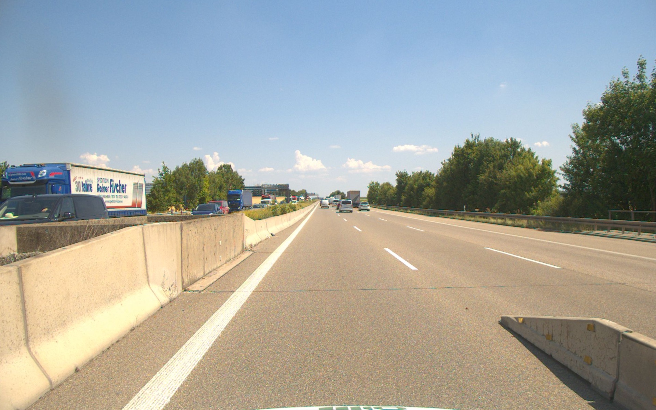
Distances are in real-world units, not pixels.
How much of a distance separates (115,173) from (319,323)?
114ft

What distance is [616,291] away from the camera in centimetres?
985

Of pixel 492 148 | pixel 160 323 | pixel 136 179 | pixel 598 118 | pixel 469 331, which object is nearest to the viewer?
pixel 469 331

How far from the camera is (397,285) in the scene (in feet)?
34.9

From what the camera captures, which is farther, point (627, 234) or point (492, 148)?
point (492, 148)

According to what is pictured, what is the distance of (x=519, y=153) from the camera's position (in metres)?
51.8

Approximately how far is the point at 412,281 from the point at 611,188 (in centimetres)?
2624

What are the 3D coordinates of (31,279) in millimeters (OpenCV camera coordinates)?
(-2480, 614, 4535)

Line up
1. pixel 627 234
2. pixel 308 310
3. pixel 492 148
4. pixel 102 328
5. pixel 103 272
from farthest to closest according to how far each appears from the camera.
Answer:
pixel 492 148 > pixel 627 234 > pixel 308 310 > pixel 103 272 > pixel 102 328

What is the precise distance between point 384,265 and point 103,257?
28.6 feet

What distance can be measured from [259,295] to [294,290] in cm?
73

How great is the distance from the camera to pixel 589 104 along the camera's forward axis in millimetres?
33197

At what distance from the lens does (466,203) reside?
212ft

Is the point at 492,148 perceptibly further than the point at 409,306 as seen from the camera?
Yes

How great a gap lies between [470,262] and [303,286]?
231 inches

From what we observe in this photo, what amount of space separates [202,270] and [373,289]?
338 centimetres

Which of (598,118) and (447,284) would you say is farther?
(598,118)

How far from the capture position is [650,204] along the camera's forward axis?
33348 mm

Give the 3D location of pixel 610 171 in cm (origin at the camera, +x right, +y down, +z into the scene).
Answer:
(1697, -176, 3383)

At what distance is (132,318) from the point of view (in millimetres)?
6633

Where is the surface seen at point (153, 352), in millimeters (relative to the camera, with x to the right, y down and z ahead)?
(-1864, 1486, 5710)

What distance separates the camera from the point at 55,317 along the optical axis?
485 cm

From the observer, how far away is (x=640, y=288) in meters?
10.3
